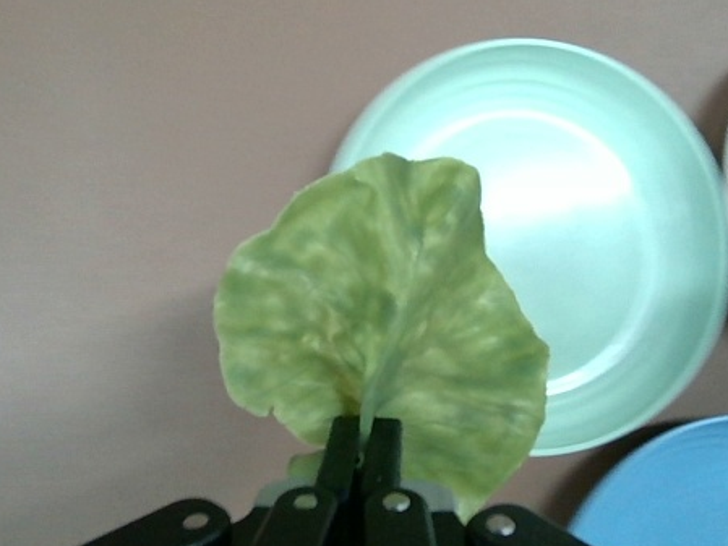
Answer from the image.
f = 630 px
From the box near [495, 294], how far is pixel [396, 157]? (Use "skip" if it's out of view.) skip
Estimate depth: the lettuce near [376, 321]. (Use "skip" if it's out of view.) 153mm
